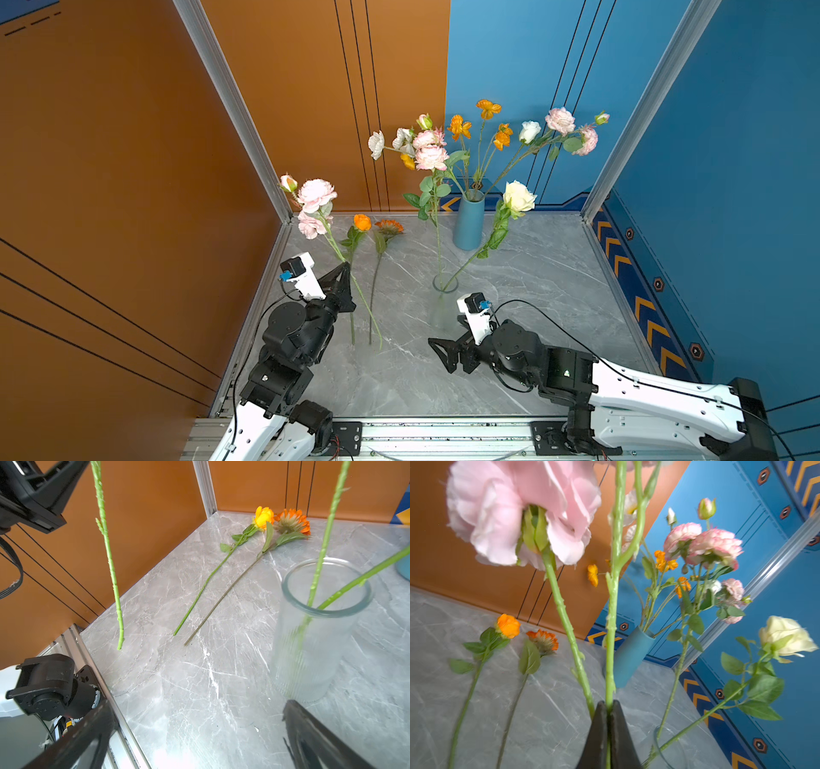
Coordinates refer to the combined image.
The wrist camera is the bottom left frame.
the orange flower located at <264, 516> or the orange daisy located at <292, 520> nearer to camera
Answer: That's the orange daisy.
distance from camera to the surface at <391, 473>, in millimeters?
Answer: It's 408 mm away.
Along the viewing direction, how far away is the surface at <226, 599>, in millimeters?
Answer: Approximately 446 mm.
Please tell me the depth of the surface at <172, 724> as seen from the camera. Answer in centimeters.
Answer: I'd say 32 cm.
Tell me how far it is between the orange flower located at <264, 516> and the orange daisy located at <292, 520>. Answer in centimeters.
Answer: Looks like 11 cm.
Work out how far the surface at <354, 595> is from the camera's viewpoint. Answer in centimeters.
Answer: Its depth is about 15 cm.
